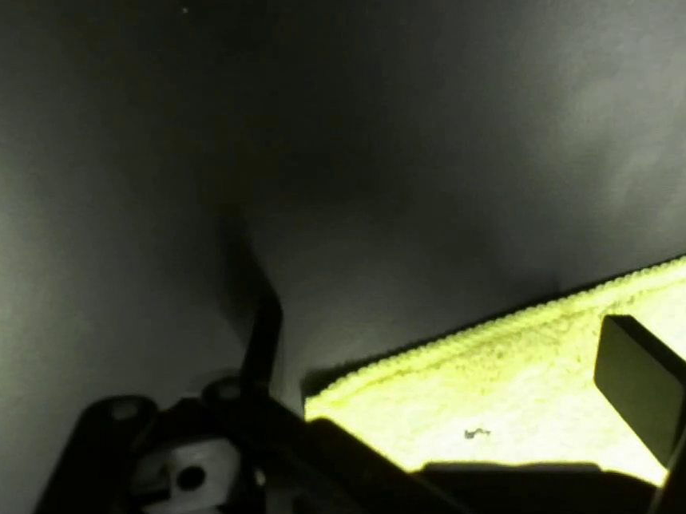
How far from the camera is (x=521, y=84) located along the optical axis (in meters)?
0.144

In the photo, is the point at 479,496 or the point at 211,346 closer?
the point at 479,496

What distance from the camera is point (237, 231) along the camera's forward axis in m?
0.147

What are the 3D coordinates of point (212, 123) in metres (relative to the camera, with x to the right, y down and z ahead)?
(-0.030, -0.031, 0.135)

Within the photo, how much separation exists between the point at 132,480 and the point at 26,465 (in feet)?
0.320

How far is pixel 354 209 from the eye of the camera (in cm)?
15.0

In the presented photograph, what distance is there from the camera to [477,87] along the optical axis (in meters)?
0.142

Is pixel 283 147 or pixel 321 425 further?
pixel 283 147

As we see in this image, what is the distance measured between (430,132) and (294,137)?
34 mm

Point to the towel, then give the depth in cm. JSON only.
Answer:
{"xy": [538, 393], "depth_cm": 18.0}

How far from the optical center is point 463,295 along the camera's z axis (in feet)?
0.545

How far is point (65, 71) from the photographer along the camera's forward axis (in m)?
0.126

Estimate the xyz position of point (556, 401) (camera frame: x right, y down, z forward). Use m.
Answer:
(0.065, 0.044, 0.182)

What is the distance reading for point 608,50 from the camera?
0.473 feet

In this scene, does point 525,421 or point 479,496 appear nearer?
point 479,496

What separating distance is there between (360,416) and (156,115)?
10.1cm

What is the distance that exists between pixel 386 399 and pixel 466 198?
63 mm

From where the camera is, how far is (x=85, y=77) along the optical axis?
0.127 m
